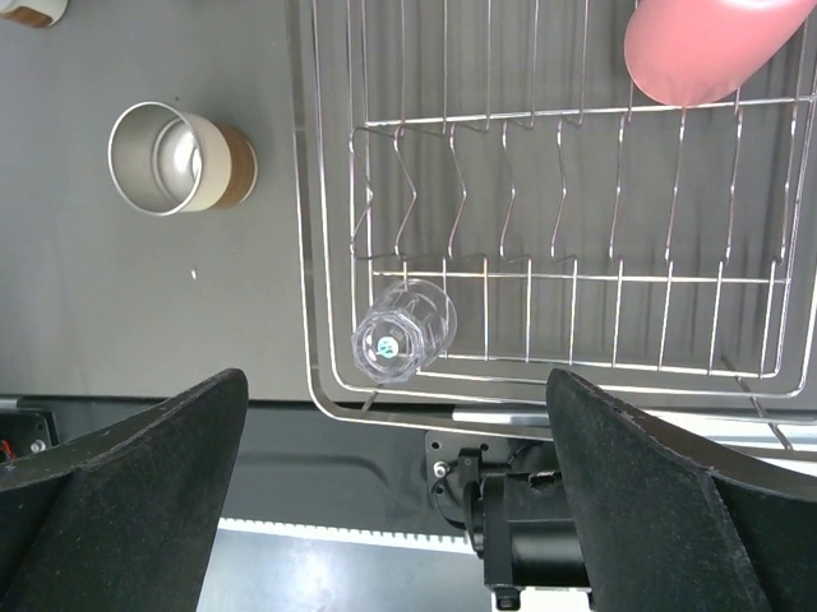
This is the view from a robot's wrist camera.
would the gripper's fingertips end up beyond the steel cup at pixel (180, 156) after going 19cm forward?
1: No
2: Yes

1: No

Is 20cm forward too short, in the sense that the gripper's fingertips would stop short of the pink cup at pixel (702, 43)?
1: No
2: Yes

1: No

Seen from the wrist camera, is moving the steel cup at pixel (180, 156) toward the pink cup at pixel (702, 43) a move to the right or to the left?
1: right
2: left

1: right

